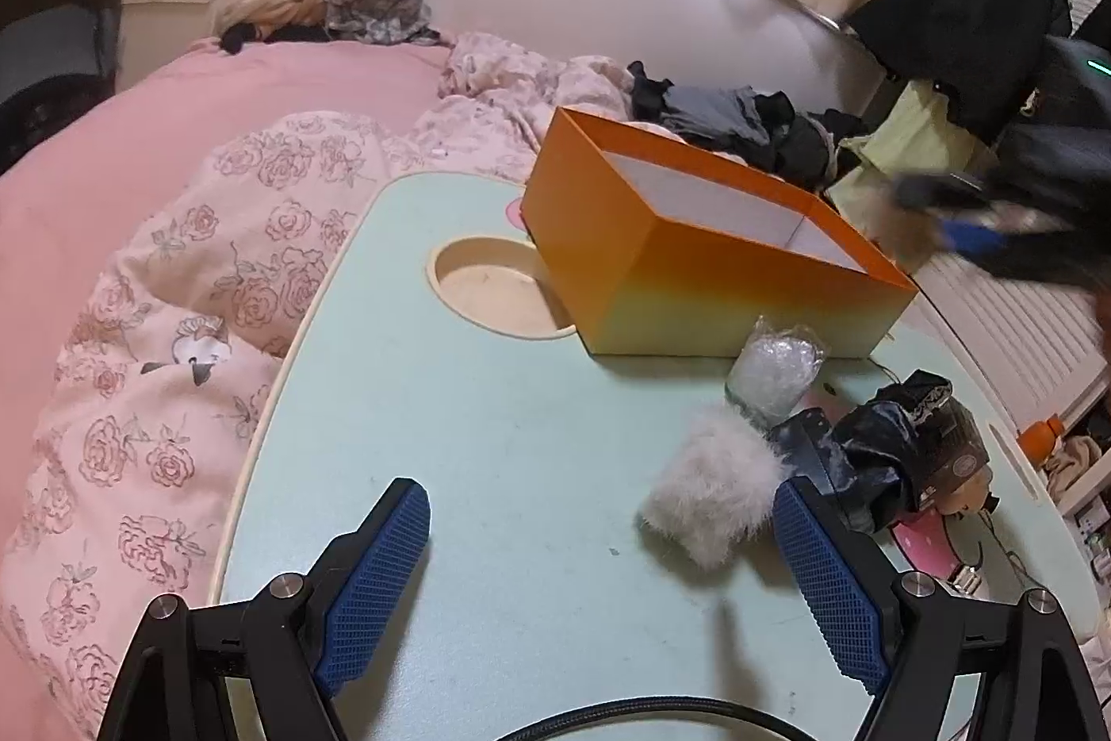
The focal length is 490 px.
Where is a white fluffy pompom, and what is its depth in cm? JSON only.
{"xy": [713, 496], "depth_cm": 12.5}
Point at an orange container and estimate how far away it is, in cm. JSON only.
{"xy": [664, 245], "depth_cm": 17.5}
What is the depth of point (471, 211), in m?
0.255
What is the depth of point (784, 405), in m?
0.203
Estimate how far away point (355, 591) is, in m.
0.071
